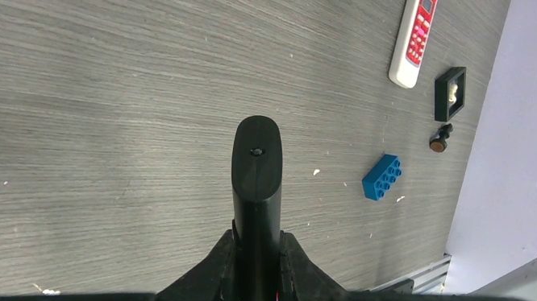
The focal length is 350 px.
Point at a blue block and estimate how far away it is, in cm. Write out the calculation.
Pixel: (385, 173)
Endpoints: (366, 196), (397, 157)
Apparent size = √((397 - 366)² + (196 - 157)²) = 50 px
True size ≈ 7.0 cm
Depth = focal length × true size / apparent size = 350 × 7.0 / 50 = 49.0 cm
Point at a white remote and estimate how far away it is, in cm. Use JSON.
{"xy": [415, 36], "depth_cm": 44.5}
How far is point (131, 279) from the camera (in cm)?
27.7
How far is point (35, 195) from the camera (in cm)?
21.8
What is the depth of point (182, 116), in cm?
27.2
